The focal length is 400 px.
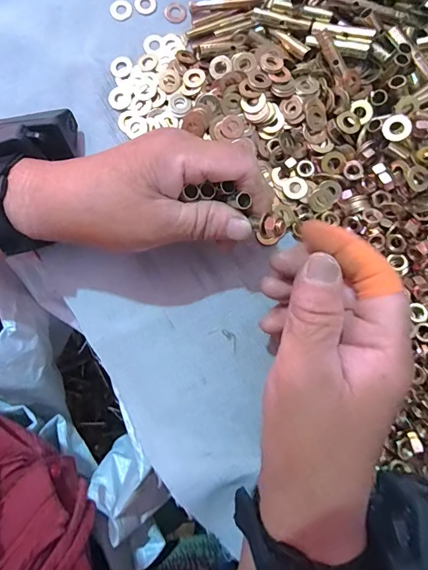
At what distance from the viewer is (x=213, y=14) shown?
0.880 ft

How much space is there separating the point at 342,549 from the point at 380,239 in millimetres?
162

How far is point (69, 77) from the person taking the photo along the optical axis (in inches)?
10.25

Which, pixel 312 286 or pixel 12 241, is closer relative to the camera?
pixel 312 286

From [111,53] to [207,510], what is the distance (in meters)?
0.316

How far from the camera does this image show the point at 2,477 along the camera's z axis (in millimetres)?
298

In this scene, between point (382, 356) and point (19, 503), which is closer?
point (382, 356)

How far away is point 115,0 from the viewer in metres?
0.264

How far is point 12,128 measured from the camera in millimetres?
225

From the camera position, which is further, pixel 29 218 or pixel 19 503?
pixel 19 503

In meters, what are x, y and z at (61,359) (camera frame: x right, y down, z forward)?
(-0.228, 0.103, 0.611)

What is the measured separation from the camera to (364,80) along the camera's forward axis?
26.4 cm

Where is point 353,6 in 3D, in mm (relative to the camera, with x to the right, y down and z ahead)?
(99, -196, 252)

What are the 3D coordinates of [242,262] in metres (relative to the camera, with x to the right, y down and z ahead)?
(0.019, -0.019, 0.281)

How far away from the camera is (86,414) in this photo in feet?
2.067

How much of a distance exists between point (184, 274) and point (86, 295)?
69 mm

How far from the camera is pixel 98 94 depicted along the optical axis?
0.872 feet

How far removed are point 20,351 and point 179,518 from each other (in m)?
0.321

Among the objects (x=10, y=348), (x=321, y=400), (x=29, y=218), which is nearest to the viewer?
(x=321, y=400)

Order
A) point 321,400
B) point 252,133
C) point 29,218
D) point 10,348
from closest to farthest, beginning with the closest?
point 321,400 < point 29,218 < point 252,133 < point 10,348

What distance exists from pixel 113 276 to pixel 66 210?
0.085m

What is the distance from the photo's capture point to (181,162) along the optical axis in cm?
19.6

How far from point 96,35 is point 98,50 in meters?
0.012
